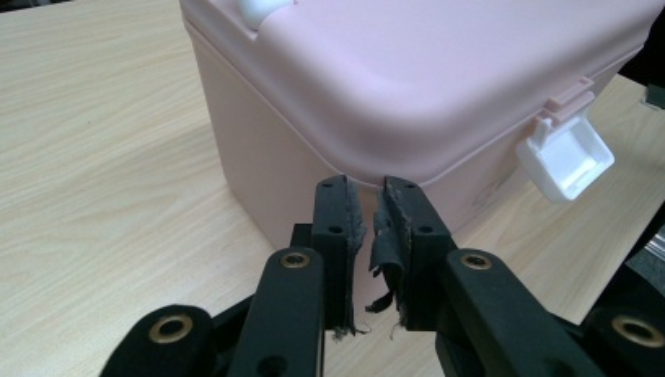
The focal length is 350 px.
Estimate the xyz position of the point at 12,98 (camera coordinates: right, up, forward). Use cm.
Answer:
(-28.0, 7.8, 30.8)

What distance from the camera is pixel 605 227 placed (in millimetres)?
270

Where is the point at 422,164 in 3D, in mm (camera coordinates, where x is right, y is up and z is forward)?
(25, 7, 97)

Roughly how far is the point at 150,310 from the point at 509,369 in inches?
8.01

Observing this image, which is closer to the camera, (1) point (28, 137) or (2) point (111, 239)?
(2) point (111, 239)

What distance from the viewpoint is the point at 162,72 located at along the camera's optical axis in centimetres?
35.2

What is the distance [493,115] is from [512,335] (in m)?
0.07

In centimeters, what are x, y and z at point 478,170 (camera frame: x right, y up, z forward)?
(6.0, 0.7, 14.4)

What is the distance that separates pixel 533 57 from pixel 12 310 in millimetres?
283

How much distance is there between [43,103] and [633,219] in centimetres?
50.3

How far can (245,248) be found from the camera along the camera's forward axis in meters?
0.23

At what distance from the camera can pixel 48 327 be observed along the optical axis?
19.0 centimetres

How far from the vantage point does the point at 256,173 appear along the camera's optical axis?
19.2 cm

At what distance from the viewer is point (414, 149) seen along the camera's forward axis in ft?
0.30

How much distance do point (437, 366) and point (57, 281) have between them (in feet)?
0.74

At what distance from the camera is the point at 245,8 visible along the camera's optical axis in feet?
0.39

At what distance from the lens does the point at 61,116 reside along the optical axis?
299mm

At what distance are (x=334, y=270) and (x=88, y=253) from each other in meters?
0.21

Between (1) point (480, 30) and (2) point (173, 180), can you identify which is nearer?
(1) point (480, 30)

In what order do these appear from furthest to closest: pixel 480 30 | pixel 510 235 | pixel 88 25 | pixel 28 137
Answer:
pixel 88 25 → pixel 28 137 → pixel 510 235 → pixel 480 30

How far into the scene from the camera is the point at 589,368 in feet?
0.15

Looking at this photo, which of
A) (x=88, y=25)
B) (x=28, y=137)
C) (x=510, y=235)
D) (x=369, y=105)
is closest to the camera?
(x=369, y=105)

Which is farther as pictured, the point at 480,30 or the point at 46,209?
the point at 46,209
